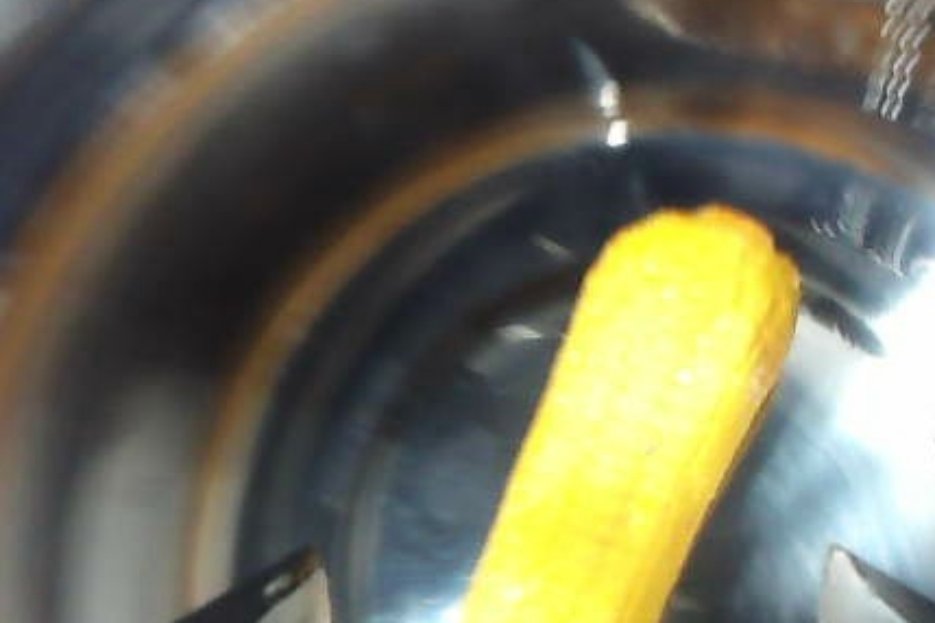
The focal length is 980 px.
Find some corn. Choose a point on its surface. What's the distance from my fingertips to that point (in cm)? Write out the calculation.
Where the fingertips would meet: pixel (574, 572), depth ≈ 13.4 cm
Corn: pixel (668, 369), depth ≈ 16.9 cm
Ahead = object depth − fingertip depth = 16.9 − 13.4 = 3.5 cm
Right of the fingertips ≈ 1.6 cm
Down from the fingertips ≈ -2.8 cm
Straight-line distance = √(ahead² + right² + down²) = √(3.5² + 1.6² + (-2.8)²) = 4.8 cm
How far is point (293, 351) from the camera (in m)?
0.208
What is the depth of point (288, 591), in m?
0.114
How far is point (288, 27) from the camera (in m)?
0.174
